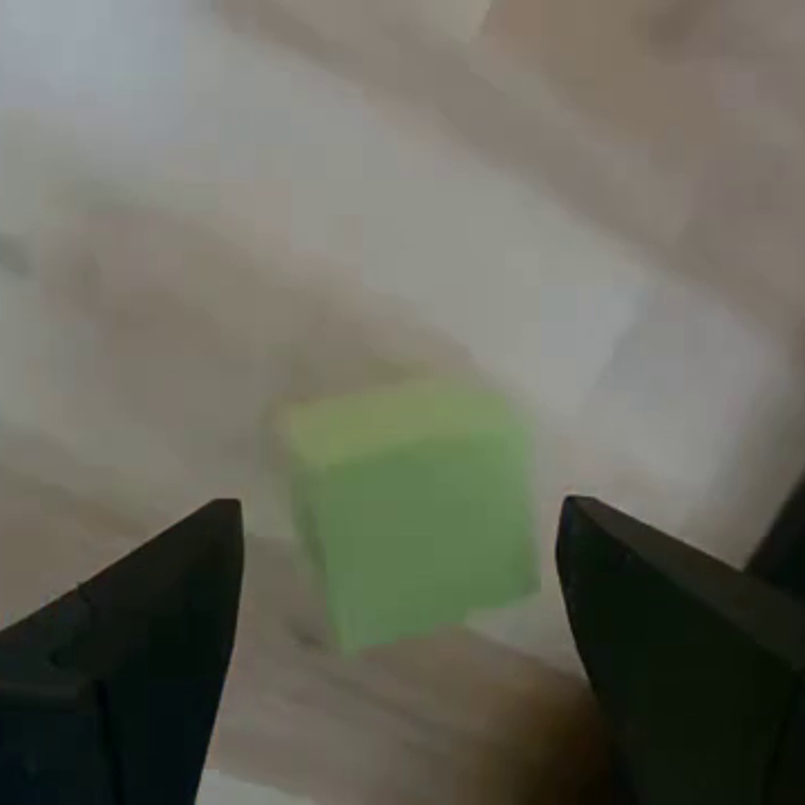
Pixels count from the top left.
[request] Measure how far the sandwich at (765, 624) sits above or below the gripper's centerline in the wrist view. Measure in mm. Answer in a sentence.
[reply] I can't see the sandwich here.
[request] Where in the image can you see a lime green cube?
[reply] (410, 513)
